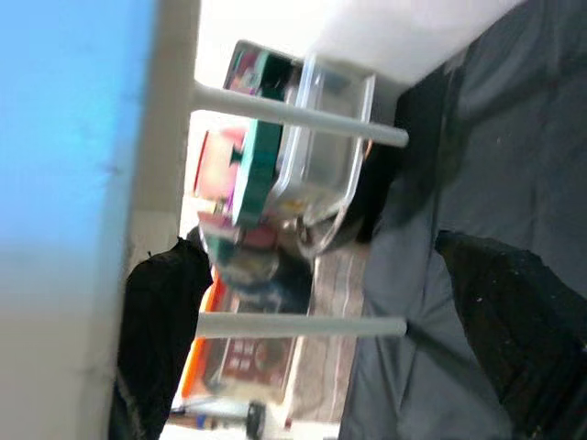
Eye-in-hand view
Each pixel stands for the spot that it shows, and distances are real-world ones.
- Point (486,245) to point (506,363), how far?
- 1.0 inches
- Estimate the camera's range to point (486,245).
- 3.4 inches
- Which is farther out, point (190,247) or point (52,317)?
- point (190,247)
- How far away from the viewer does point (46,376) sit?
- 2.6 inches
